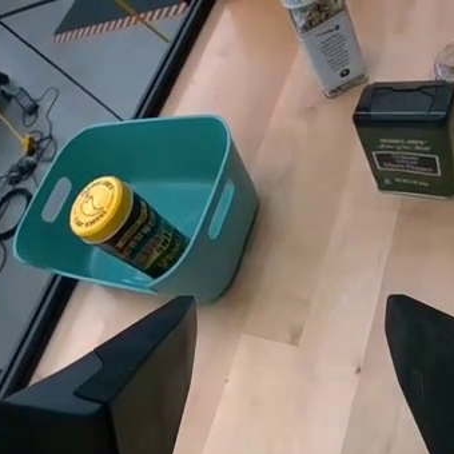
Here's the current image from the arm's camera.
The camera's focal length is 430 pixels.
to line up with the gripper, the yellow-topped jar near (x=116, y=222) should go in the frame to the right.
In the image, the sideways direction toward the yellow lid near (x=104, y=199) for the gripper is left.
